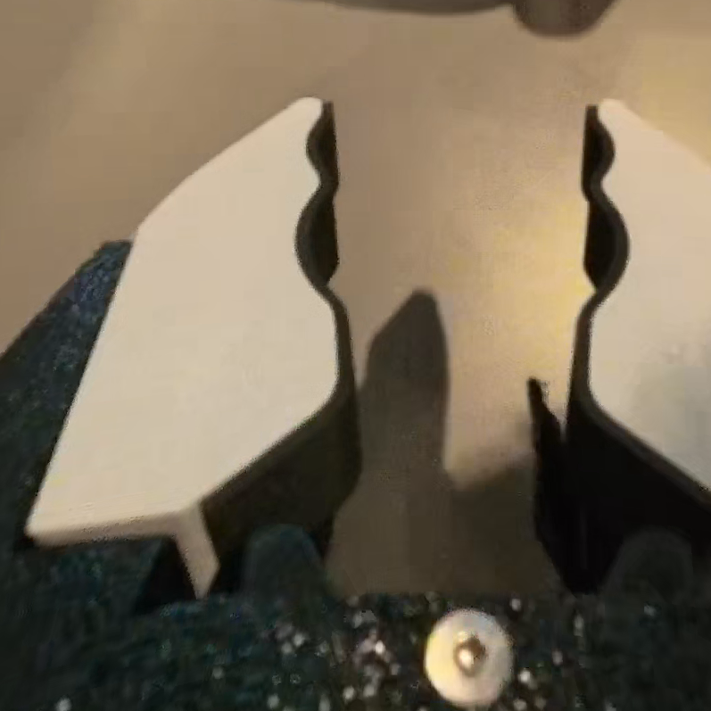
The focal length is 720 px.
When you look at this picture and think about how far things are from the camera, which would you say is nearer, the surface at <412, 175> or the surface at <297, 222>? The surface at <297, 222>.
depth check: the surface at <703, 656> vs the surface at <145, 241>, which is farther The surface at <145, 241>.
Estimate the real-world distance between the surface at <297, 222> and the surface at <145, 241>. (Unit: cm) A rough figure will do. 2 cm.
